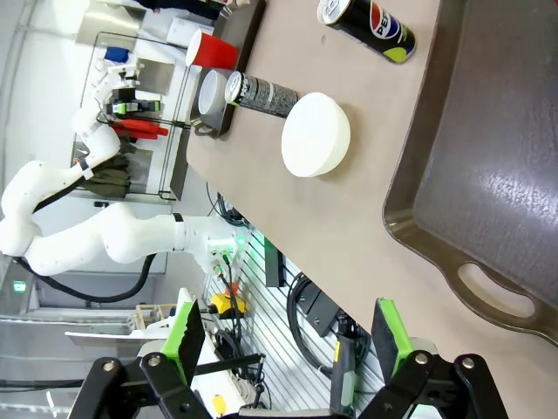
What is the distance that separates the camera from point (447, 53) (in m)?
0.270

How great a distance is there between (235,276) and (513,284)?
2.677 ft

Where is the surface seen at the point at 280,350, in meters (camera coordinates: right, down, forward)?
(-0.007, 0.341, 0.759)

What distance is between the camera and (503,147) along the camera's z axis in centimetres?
23.3

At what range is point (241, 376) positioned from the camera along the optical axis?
79.6 centimetres

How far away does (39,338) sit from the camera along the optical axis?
9.833ft

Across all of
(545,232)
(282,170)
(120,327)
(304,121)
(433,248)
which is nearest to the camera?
(545,232)

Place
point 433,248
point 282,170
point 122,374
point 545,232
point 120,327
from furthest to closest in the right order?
point 120,327
point 282,170
point 433,248
point 545,232
point 122,374

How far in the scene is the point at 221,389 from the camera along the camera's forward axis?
84.6 centimetres

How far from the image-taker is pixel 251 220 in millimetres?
615

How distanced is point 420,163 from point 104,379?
12.61 inches

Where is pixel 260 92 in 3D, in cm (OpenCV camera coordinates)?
(-3.5, -18.9, 45.7)

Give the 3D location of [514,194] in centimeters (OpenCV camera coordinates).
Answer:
(20.2, -1.9, 22.4)

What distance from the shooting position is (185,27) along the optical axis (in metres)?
3.712

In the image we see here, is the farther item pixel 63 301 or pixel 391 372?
pixel 63 301

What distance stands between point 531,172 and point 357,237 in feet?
0.734

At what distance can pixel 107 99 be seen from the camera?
723 millimetres

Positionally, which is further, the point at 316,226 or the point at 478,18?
the point at 316,226

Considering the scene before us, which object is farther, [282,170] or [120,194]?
[120,194]

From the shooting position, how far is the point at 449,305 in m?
0.275

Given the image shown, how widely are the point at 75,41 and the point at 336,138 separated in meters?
4.534

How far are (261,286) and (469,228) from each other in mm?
656

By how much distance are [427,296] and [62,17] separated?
16.063 feet
